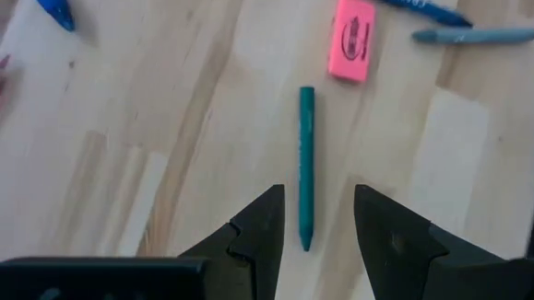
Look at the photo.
From the camera's perspective, does the pink rectangular eraser sit right or left of the hand?
Right

To get to the teal wax crayon, does the pink rectangular eraser need to travel up or down in the frame?
Down

